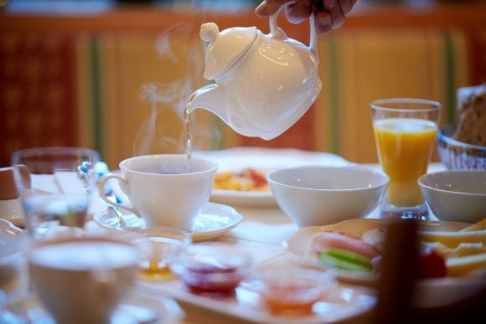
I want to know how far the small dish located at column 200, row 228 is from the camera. 116.1 centimeters or so.
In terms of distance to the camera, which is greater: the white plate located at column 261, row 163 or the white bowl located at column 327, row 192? The white plate, by depth.
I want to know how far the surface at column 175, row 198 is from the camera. 113.0 centimeters.
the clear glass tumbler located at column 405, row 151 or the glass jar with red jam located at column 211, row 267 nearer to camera The glass jar with red jam.
